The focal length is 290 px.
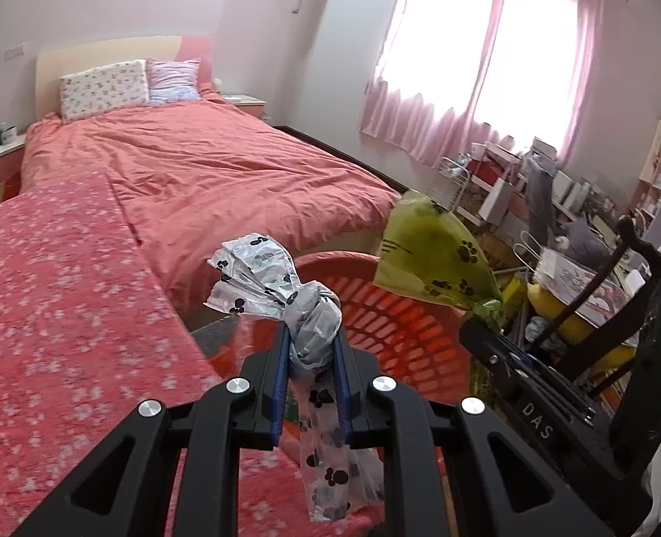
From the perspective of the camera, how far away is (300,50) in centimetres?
248.1

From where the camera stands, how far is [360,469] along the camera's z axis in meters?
0.098

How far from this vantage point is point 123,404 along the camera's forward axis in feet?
0.493

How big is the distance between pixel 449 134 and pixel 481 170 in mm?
509

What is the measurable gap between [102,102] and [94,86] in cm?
14.7

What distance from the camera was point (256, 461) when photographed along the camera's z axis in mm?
156

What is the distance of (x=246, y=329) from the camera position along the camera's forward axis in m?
0.245

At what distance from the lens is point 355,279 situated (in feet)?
1.269

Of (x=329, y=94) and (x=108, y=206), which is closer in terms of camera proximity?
(x=108, y=206)

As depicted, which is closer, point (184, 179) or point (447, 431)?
point (447, 431)

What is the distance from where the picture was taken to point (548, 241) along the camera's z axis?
3.126 ft

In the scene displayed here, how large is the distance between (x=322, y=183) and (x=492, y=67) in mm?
1766

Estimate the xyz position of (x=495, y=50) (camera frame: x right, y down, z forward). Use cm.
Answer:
(126.8, -158.7, 144.3)

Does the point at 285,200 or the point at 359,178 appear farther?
the point at 359,178

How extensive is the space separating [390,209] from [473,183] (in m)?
0.944

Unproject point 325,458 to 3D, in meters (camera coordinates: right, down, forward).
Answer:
(-0.001, 0.078, 0.102)

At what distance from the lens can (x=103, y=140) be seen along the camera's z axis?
3.308 feet

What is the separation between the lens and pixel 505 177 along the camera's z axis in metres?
1.515

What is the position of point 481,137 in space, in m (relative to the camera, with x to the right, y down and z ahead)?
(1.151, -0.963, 1.823)

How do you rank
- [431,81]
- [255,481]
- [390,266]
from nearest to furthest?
[255,481] < [390,266] < [431,81]

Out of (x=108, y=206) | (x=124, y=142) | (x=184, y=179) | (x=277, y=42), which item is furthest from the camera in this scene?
(x=277, y=42)

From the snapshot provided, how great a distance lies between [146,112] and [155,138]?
0.570 metres

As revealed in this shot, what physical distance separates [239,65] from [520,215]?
103.84 inches
